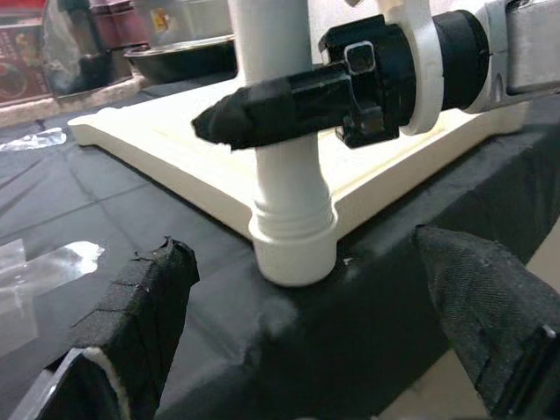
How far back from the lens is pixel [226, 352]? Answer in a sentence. In this image, the depth of pixel [226, 352] is roughly 20.1 centimeters.
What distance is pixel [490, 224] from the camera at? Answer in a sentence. Measured from the camera, pixel [490, 224] is 32.3 centimeters away.
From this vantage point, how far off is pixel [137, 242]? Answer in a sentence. The z-distance from the camera to pixel [137, 242] is 31.0 centimeters.
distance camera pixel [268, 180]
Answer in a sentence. In camera coordinates, pixel [268, 180] has a depth of 20.5 centimeters.
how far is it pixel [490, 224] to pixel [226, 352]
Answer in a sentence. The estimated distance from pixel [226, 352] to pixel [490, 224] is 25.9 centimeters.
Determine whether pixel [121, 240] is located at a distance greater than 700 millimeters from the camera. No
